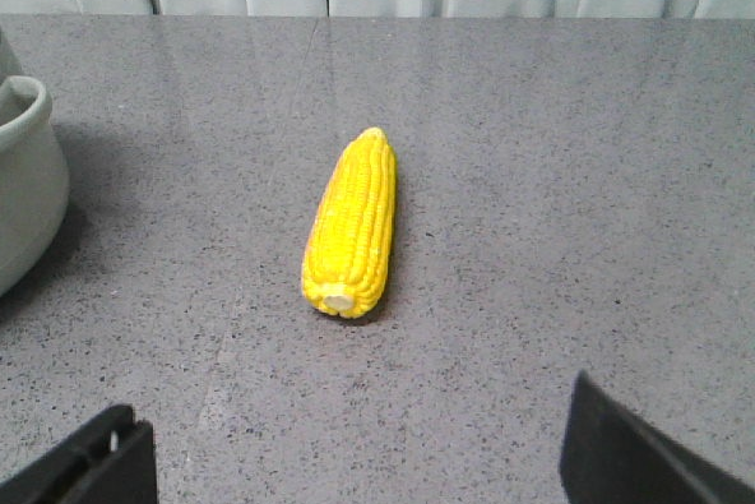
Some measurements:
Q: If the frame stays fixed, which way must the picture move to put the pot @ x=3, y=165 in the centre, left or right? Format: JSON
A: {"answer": "right"}
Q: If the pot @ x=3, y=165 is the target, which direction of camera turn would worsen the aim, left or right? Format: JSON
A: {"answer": "right"}
